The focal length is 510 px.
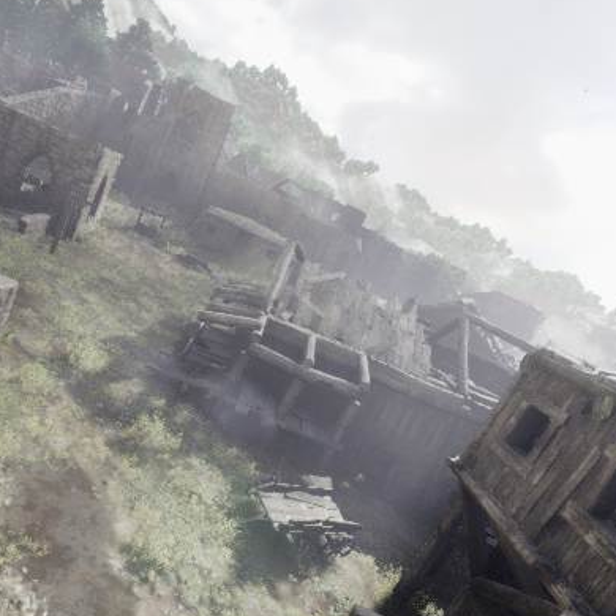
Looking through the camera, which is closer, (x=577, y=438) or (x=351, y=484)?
(x=577, y=438)

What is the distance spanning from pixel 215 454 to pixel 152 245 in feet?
81.4

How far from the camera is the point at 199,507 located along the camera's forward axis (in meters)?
13.8

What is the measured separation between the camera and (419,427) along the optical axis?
2179 centimetres

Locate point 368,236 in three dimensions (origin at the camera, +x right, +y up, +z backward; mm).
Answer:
(8231, 10163, -74747)

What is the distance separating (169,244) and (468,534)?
108ft

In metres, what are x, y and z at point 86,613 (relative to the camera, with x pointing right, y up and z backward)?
(-4.38, -6.02, -9.23)

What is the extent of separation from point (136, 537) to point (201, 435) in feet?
18.5

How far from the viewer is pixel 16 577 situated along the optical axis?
9.03 metres

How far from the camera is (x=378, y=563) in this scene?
1673 centimetres

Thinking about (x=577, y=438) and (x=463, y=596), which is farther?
(x=463, y=596)

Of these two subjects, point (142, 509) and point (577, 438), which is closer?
point (577, 438)

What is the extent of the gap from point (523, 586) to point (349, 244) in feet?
186

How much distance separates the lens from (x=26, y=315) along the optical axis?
57.3 ft

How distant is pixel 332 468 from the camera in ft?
69.5

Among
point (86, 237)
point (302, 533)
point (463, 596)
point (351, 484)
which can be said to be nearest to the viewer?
point (463, 596)

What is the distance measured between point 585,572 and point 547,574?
0.57 meters

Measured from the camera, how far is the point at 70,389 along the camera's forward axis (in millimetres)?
15510

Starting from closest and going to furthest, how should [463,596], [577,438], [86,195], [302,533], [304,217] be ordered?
[577,438], [463,596], [302,533], [86,195], [304,217]

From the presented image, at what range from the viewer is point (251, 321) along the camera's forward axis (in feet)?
62.6

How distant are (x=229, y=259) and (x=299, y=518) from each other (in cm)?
3111

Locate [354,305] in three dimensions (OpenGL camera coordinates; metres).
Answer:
(2.02, 0.06, -24.02)

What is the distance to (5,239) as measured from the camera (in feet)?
71.6
